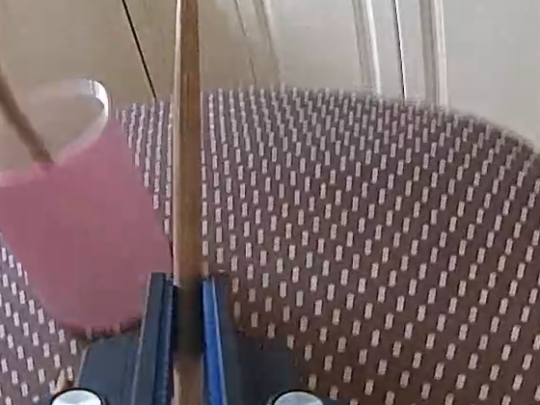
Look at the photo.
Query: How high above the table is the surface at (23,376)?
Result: Its height is 0.000 metres.
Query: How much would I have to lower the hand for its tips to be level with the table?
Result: The drop is 0.142 metres.
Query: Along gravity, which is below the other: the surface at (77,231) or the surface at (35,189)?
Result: The surface at (77,231) is lower.
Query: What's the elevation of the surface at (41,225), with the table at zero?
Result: Its height is 0.079 metres.
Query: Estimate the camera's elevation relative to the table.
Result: The camera is at 0.243 metres.
